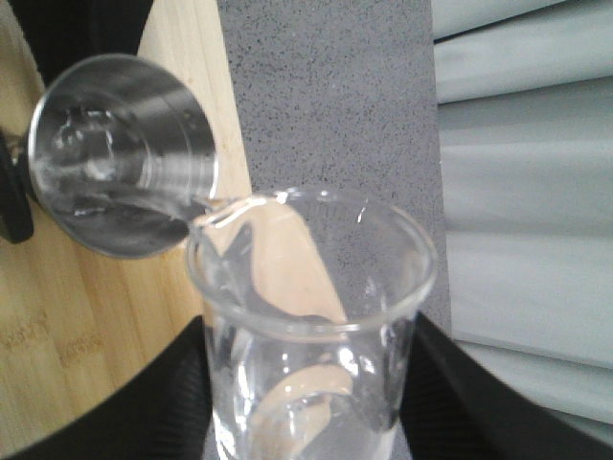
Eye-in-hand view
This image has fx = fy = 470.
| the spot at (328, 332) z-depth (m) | 0.10 |
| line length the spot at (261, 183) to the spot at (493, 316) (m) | 0.36 |
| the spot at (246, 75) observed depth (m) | 0.32 |
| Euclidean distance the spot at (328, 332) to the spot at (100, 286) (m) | 0.18 |
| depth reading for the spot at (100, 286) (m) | 0.24 |
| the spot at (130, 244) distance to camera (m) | 0.12 |
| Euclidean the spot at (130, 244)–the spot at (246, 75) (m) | 0.23 |
